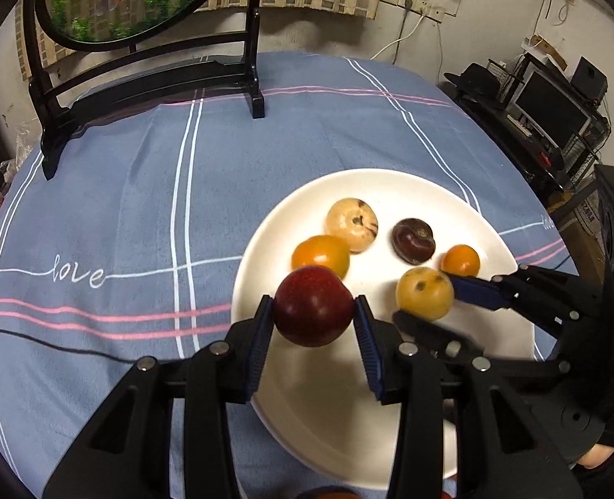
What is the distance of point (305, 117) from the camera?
0.299 metres

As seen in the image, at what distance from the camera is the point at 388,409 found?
14.1 cm

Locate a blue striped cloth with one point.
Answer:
(148, 205)

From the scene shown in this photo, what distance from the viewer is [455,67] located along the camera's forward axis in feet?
2.823

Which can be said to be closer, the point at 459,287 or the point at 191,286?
the point at 459,287

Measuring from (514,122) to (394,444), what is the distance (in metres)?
1.200

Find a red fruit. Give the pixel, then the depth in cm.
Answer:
[312,306], 10.2 cm

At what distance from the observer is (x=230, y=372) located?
69 mm

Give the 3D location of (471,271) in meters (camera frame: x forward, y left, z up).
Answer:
(0.173, -0.133, -0.020)

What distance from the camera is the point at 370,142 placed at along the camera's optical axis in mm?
281

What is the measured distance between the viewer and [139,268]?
171 millimetres

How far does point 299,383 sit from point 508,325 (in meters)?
0.194

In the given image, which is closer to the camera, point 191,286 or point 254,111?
point 191,286

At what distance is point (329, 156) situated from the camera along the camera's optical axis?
10.25 inches

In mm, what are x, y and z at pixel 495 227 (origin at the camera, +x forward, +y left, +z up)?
(238, -225, 24)

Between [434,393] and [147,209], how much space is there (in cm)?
24.2

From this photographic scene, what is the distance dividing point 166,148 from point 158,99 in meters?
0.148

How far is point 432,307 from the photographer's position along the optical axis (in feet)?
0.449

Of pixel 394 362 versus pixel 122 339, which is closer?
pixel 394 362
